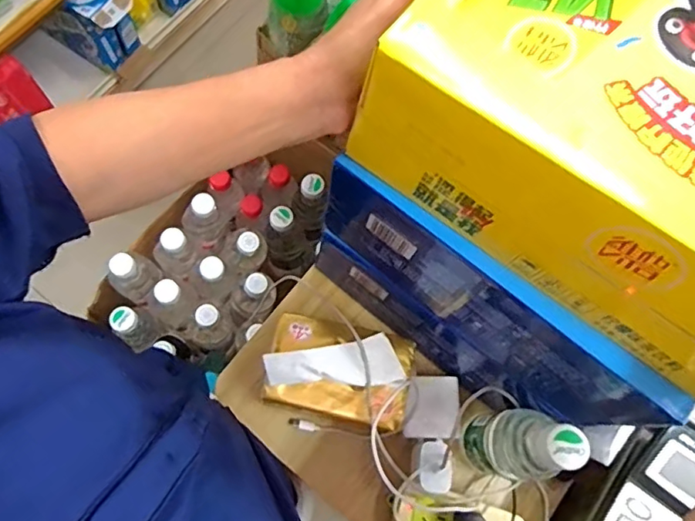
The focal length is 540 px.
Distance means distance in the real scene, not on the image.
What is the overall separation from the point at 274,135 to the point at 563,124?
16.5cm

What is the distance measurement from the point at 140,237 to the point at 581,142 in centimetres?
67.9

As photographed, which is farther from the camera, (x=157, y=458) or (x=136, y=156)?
(x=136, y=156)

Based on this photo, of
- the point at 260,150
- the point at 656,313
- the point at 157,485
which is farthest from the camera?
the point at 260,150

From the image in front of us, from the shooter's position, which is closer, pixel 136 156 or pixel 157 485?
pixel 157 485

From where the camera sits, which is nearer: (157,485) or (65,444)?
(65,444)

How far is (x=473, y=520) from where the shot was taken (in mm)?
498

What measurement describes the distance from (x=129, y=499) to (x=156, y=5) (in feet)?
4.915

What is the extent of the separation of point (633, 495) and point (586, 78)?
37.9 cm

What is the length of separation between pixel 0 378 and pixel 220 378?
14.08 inches

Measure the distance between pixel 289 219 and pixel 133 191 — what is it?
1.335 feet

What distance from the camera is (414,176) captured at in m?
0.343

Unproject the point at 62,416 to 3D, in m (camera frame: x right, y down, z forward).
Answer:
(-0.125, 0.069, 0.229)

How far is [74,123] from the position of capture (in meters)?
0.315

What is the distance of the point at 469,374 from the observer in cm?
55.8

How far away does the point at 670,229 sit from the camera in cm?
25.6

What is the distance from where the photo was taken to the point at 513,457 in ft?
1.591

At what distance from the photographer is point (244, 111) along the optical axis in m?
0.321

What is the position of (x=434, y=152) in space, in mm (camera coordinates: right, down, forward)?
(48, -61, 310)

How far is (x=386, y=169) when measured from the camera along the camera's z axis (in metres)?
0.356

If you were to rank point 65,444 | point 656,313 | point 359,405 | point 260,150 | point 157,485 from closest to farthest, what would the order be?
point 65,444 < point 157,485 < point 656,313 < point 260,150 < point 359,405

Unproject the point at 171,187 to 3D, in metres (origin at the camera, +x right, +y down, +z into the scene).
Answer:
(-0.117, -0.048, 0.351)

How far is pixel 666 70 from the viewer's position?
0.928 feet
